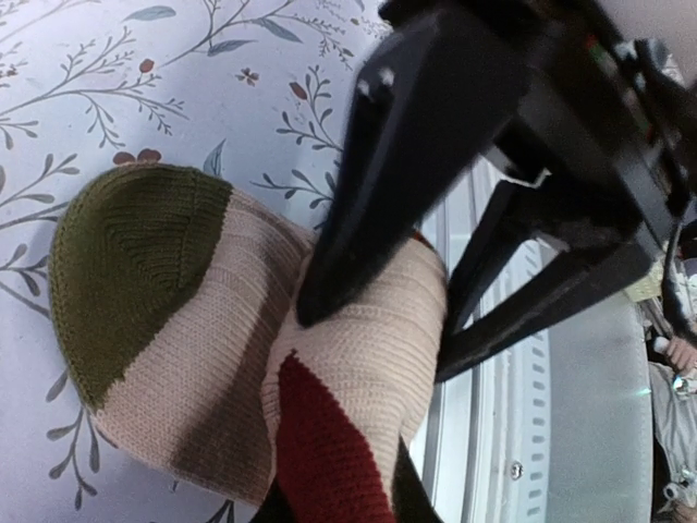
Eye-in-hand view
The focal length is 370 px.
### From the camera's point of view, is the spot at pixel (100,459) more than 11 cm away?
no

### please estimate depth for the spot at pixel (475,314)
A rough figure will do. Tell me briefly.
18 cm from the camera.

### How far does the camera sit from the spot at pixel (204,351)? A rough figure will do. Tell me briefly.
Its depth is about 9 cm.

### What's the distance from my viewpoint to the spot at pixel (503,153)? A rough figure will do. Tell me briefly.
About 11 cm from the camera.

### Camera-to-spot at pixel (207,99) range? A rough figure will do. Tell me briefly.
About 13 cm from the camera.

